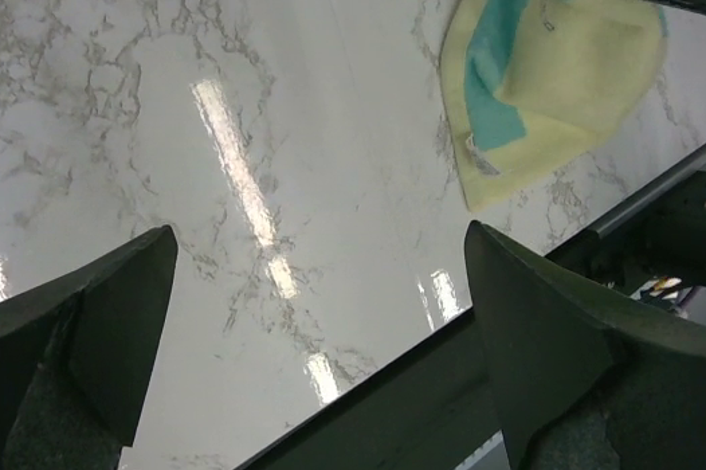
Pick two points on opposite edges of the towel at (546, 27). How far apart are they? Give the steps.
True span ~ 12.8 cm
Endpoints: (451, 25), (663, 31)
Apparent span = sqrt((663 - 451)**2 + (31 - 25)**2) = 212 px
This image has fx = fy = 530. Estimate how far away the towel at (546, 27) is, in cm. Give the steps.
Distance = focal length * true span / apparent span = 530 * 12.8 / 212 = 32.0 cm
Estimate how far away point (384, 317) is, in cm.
38.2
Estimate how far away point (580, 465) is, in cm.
8.4
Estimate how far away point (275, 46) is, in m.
0.31
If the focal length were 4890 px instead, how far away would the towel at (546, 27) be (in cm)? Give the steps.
Distance = focal length * true span / apparent span = 4890 * 12.8 / 212 = 295.2 cm
